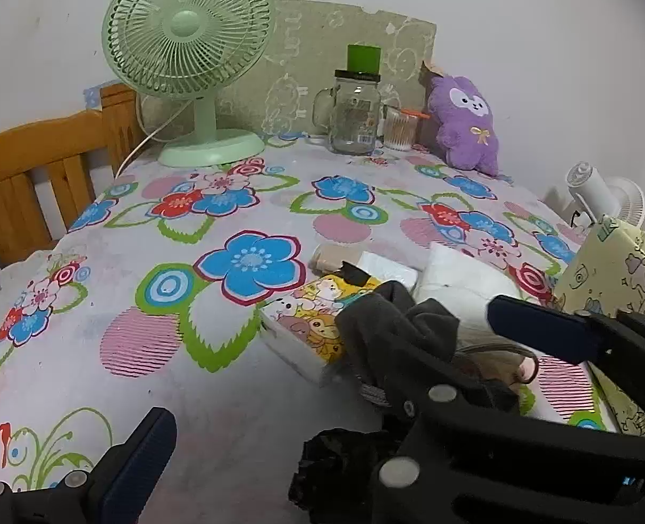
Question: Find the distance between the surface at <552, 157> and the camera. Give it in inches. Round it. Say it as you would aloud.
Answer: twenty-eight inches

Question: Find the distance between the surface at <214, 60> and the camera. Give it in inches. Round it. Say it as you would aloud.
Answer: thirteen inches

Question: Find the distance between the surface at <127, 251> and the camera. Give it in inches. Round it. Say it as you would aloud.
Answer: ten inches

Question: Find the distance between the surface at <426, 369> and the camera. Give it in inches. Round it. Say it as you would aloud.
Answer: three inches

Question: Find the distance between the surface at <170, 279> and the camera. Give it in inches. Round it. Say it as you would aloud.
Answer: nine inches

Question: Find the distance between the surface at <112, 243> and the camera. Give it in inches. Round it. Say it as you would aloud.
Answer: ten inches

